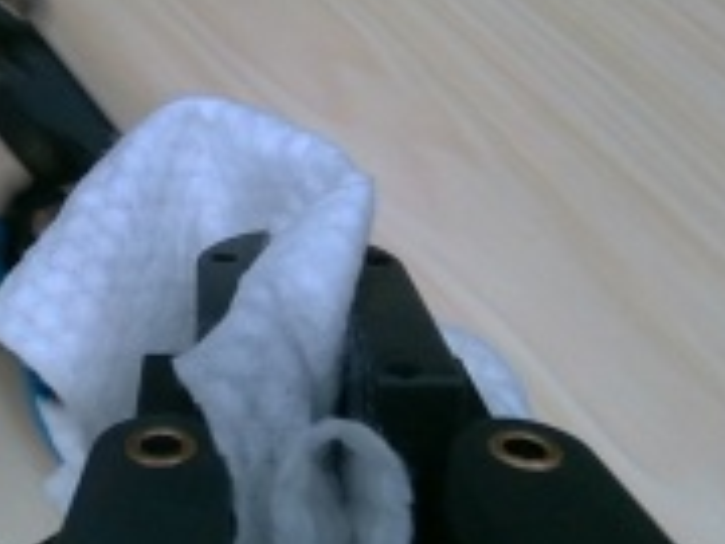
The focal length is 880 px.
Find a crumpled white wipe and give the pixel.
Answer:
(195, 263)

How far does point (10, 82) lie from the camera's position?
5.21 inches

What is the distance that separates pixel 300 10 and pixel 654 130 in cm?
10.4

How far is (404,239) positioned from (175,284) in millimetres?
106

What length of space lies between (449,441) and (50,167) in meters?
0.09

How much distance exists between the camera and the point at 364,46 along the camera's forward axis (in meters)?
0.26

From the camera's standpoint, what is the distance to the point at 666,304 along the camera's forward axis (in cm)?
22.0

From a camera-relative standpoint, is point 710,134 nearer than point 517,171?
No

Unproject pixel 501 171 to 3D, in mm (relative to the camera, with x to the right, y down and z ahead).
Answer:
(35, -26, 235)

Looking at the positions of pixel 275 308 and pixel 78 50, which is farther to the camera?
pixel 78 50

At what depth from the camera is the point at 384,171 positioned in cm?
22.8

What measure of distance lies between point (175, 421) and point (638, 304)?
167mm

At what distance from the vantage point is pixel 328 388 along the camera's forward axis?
0.09 meters

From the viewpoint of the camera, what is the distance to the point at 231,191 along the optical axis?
0.395ft

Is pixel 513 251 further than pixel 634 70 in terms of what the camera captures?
No

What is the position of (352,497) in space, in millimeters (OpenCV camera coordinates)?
(-1, 19, 78)

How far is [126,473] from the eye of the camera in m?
0.07

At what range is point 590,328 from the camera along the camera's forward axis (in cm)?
21.2
